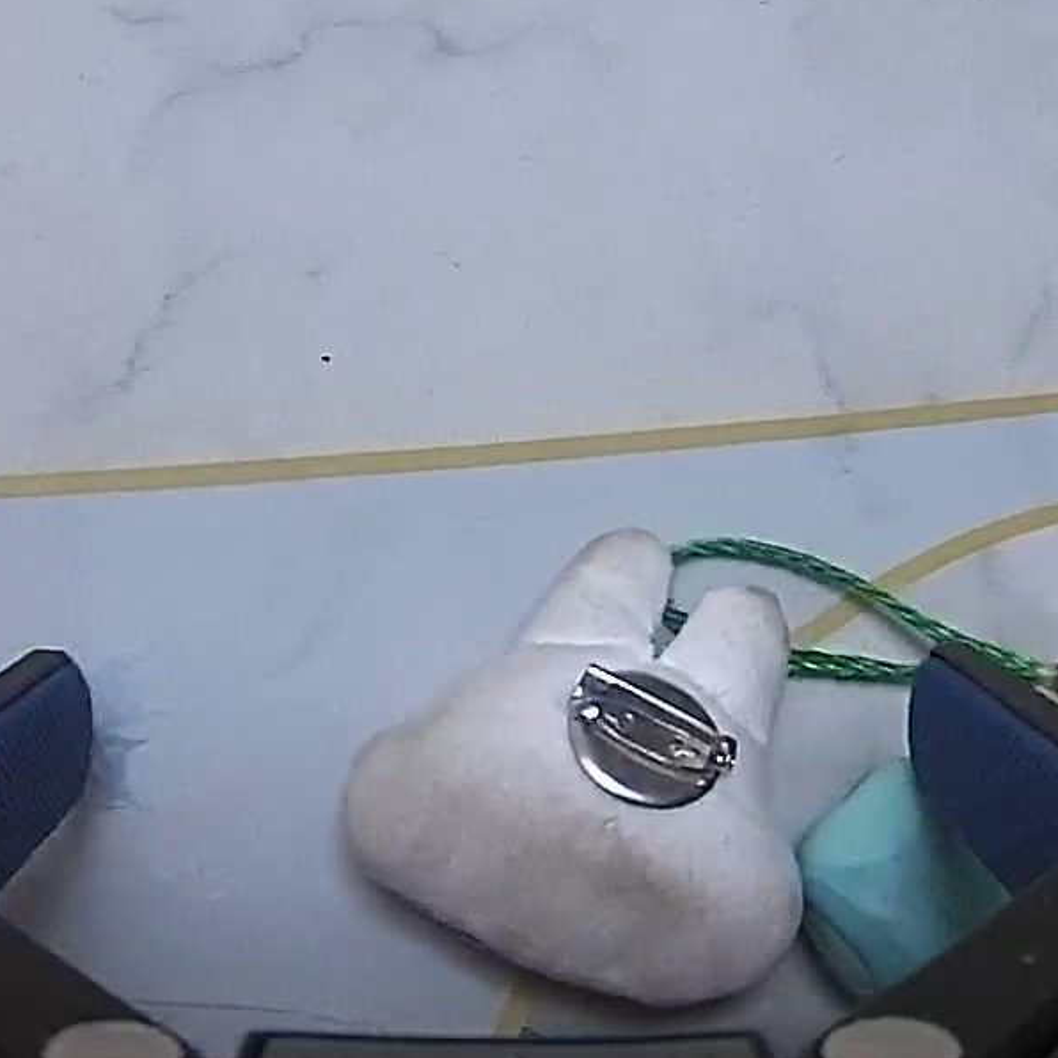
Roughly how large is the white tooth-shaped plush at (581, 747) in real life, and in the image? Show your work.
True span ≈ 4.4 cm
Edges: (452, 683), (792, 853)
Apparent span = √((792 - 452)² + (853 - 683)²) = 380 px
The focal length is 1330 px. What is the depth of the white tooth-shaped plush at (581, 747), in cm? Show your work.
Depth = focal length · true span / apparent span = 1330 · 4.4 / 380 = 15.4 cm
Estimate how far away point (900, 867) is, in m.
0.141
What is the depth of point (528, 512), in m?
0.191
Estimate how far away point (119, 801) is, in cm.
15.9
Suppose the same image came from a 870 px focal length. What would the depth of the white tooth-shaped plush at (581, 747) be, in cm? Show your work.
Depth = focal length · true span / apparent span = 870 · 4.4 / 380 = 10.1 cm
